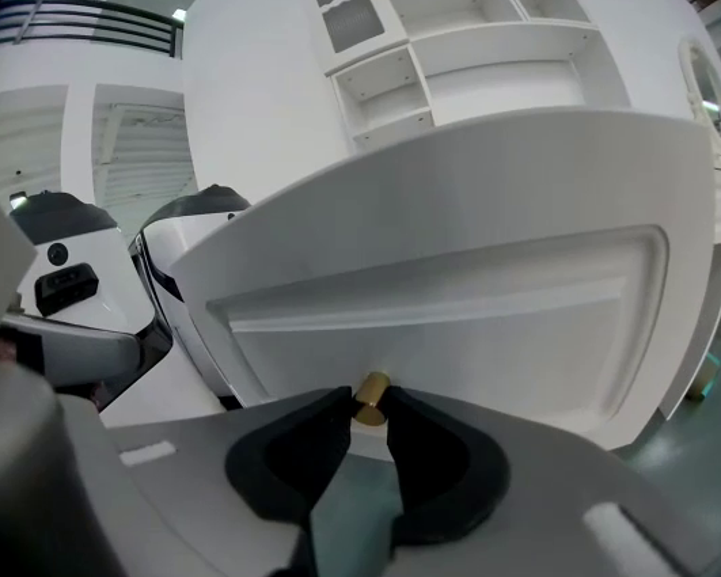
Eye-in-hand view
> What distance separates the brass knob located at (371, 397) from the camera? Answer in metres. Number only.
0.093
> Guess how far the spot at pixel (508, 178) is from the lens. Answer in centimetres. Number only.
5.7
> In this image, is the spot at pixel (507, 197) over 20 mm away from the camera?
Yes
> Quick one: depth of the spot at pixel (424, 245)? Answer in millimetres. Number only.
77
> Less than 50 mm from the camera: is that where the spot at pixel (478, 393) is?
No
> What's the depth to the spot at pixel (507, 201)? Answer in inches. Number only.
2.4
